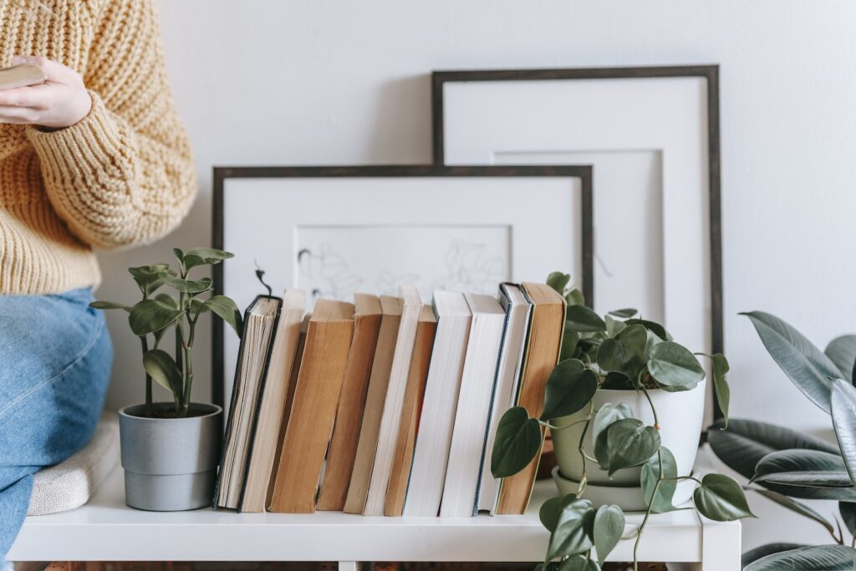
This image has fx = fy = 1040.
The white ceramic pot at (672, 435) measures 13.6 cm across.
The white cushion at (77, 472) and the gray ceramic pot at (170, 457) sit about 10.0 cm from each other.
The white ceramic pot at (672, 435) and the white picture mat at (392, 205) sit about 40.7 cm from each other.
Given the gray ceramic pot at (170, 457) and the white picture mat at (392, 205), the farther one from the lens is the white picture mat.
